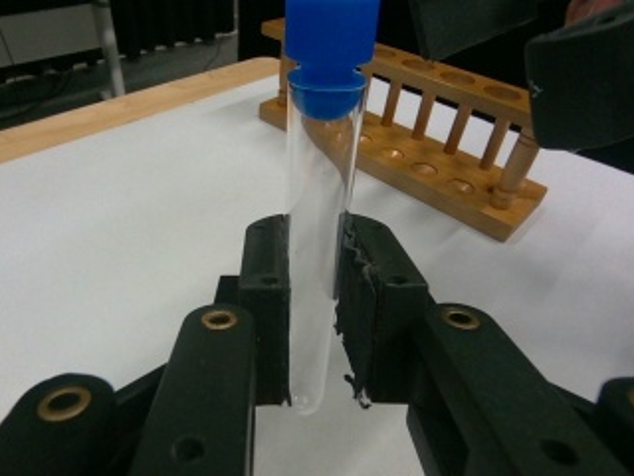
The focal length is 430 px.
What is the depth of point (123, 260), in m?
0.261
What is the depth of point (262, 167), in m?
0.347
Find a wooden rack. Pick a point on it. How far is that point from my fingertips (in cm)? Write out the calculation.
Where the fingertips would meet: at (310, 267), depth ~ 11.4 cm
Wooden rack: at (478, 193), depth ~ 30.9 cm
Forward = object depth - fingertip depth = 30.9 - 11.4 = 19.5 cm
Right of the fingertips ~ 13.8 cm
Down from the fingertips ~ -4.0 cm
Straight-line distance = sqrt(forward**2 + right**2 + down**2) = sqrt(19.5**2 + 13.8**2 + (-4.0)**2) = 24.2 cm
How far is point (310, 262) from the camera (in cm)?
8.7
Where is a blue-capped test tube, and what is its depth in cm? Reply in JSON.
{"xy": [329, 24], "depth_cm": 5.8}
